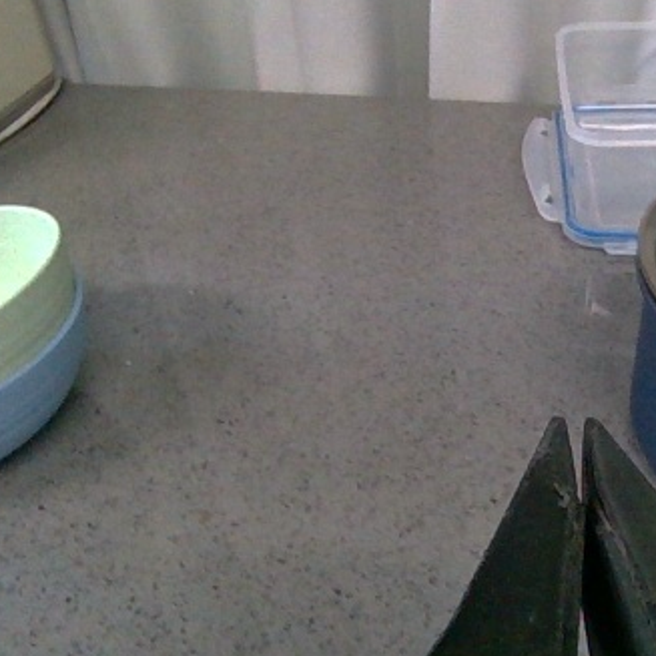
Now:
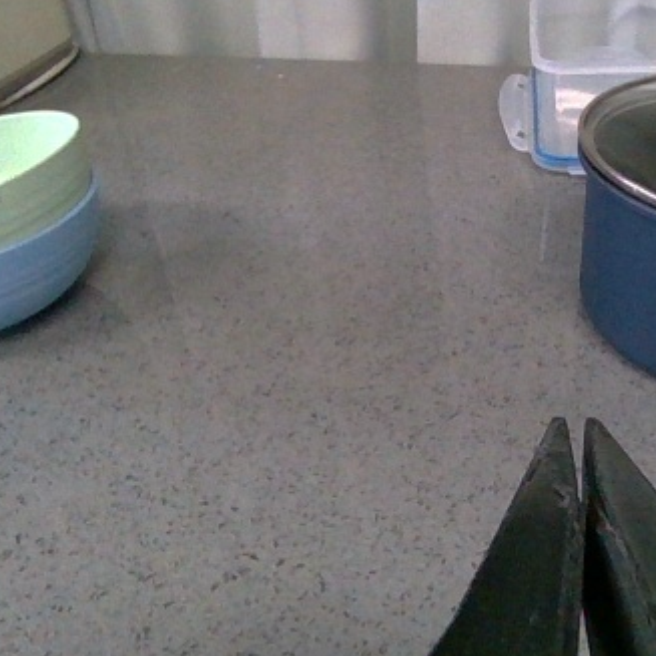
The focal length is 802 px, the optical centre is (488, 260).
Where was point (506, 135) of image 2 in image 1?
[532, 198]
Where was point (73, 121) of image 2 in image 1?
[51, 226]
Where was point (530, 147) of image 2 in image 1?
[561, 217]
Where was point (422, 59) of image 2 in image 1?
[434, 94]
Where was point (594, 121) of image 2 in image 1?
[652, 233]
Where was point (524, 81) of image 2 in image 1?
[548, 127]
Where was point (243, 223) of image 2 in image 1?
[247, 314]
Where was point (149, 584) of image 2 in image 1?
out of view
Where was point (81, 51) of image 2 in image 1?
[65, 82]
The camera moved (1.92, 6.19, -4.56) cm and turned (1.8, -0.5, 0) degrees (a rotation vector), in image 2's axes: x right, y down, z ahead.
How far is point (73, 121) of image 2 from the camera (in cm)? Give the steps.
In image 1: (51, 226)
Lens distortion: small
With the camera's turn undone = (51, 226) rotated by (-1.8, 0.5, 0) degrees = (60, 251)
Shift in y = 251 - 121 = 130 px
Pixels from centre = 251 - 260 = -9 px
Depth = (focal length · move down - pixels from centre · move ahead) / shift = (802 · 6.19 - (-9) · (-4.56)) / 130 = (4964.38 - 41.04) / 130 = 4923.34 / 130 = 37.9 cm
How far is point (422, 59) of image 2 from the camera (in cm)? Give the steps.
In image 1: (434, 94)
Lens distortion: small
With the camera's turn undone = (434, 94) rotated by (-1.8, 0.5, 0) degrees = (441, 120)
Shift in y = 120 - 59 = 61 px
Pixels from centre = 120 - 260 = -140 px
Depth = (focal length · move down - pixels from centre · move ahead) / shift = (802 · 6.19 - (-140) · (-4.56)) / 61 = (4964.38 - 638.4) / 61 = 4325.98 / 61 = 70.9 cm
